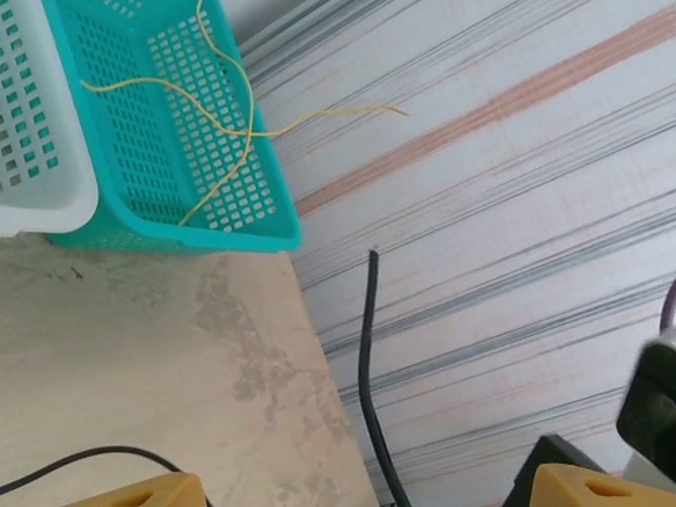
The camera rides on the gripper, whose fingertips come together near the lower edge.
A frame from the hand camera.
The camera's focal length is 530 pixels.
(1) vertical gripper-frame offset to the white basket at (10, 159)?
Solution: 0.005 m up
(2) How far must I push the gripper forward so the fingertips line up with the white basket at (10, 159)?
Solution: 0.265 m
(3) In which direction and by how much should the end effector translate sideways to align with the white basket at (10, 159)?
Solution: 0.224 m to the left
